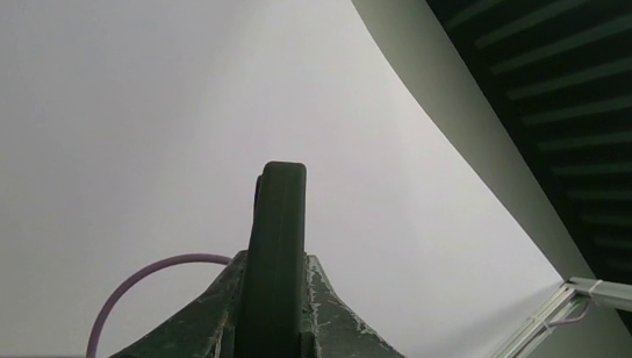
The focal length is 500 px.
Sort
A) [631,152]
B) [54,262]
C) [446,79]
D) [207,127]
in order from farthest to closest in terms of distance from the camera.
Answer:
[446,79], [631,152], [207,127], [54,262]

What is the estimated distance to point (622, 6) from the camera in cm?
177.0

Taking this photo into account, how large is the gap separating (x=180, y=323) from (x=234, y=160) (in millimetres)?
723

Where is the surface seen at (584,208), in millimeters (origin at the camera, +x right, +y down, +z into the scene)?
(1358, 150, 2540)

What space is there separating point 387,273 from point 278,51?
421 mm

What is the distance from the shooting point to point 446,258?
890mm

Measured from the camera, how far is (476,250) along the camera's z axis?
0.905 metres

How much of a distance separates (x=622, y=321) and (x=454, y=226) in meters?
2.510

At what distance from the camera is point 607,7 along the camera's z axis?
1.813m

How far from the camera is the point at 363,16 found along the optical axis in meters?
2.362

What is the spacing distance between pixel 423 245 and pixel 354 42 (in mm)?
380

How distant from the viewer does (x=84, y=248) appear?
0.726m

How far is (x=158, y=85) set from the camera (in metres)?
0.779

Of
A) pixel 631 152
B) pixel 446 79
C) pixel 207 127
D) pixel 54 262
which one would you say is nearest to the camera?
pixel 54 262

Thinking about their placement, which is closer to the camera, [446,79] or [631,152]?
[631,152]

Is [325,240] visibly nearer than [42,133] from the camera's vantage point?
No

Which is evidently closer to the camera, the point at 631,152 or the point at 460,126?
the point at 631,152

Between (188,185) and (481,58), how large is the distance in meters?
2.048

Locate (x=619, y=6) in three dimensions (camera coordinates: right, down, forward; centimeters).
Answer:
(107.5, -61.0, 178.0)

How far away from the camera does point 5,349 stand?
27.00 inches

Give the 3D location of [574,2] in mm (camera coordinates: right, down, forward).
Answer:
(969, -660, 1886)

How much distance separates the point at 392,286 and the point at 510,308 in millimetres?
231

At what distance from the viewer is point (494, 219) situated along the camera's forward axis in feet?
3.029
